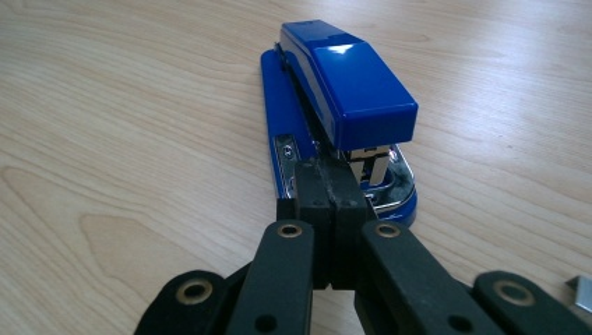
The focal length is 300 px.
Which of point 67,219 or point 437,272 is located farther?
point 67,219

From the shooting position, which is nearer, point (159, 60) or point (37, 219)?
point (37, 219)

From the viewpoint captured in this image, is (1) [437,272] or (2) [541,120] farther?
(2) [541,120]

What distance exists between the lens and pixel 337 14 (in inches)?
9.88

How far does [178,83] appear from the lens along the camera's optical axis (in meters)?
0.19

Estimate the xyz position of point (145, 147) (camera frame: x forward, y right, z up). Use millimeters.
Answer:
(158, -78, 10)

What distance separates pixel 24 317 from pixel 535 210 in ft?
0.67

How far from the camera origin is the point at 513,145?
0.15 m

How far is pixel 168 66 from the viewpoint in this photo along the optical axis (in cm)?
20.6

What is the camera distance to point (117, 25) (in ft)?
0.80

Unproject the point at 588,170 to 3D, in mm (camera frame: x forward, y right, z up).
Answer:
(144, 139, -2)

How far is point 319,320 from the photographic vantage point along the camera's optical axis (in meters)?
0.10

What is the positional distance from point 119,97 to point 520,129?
0.760 ft

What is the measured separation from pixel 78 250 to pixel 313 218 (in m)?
0.10

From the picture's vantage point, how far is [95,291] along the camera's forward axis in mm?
112

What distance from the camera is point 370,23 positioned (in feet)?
0.79

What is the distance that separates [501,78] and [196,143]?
0.625 ft
